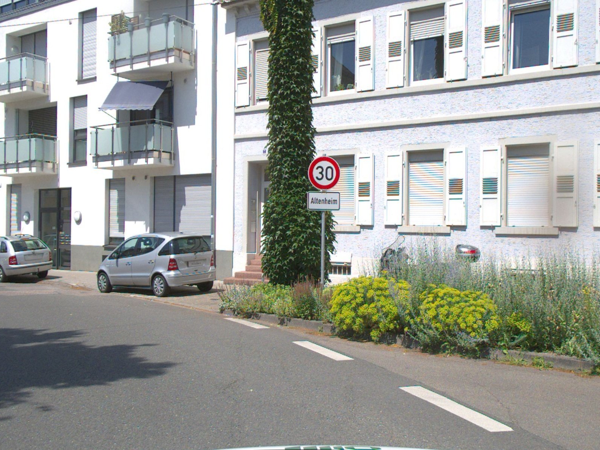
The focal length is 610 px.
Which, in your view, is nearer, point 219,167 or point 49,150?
point 219,167

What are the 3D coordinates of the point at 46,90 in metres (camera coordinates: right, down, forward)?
(-10.15, -5.15, 24.26)

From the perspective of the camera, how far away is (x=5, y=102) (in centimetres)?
2523

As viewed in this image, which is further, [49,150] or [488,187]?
[49,150]

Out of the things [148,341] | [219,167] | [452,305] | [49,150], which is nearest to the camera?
[452,305]

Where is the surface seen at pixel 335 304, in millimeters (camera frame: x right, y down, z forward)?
(547, 1164, 9344)

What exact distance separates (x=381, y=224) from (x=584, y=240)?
5035mm

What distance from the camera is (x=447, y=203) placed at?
607 inches

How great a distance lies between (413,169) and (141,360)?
34.7 ft

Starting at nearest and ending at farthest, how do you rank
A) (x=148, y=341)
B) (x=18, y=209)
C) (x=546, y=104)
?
(x=148, y=341)
(x=546, y=104)
(x=18, y=209)

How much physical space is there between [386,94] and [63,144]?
13.8 m

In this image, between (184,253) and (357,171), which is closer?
(184,253)

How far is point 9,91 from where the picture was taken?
23949mm

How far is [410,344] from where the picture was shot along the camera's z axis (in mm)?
8641

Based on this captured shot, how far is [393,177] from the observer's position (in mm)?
16196

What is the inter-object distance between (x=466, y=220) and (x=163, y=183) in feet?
35.2

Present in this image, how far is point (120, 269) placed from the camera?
16645 millimetres

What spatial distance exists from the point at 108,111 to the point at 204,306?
8944 millimetres

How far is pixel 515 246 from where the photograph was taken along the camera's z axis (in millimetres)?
14602

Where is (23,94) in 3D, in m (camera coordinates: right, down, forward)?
(-10.85, -4.88, 23.72)

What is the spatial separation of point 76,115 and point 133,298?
35.9 feet

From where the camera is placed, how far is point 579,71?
45.4ft

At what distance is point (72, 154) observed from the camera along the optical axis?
23703mm
